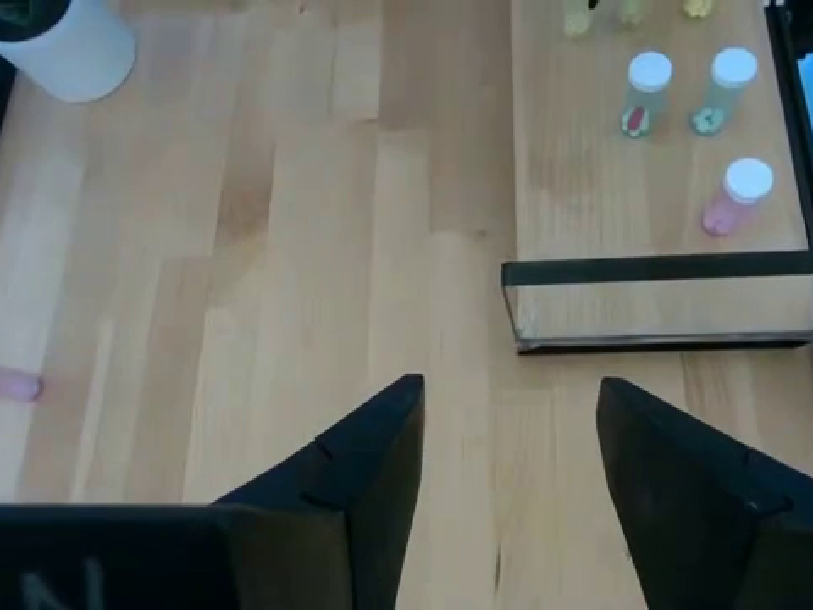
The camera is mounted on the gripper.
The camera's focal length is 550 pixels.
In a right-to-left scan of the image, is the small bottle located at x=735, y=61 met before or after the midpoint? before
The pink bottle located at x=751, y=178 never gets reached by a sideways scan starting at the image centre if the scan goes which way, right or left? left
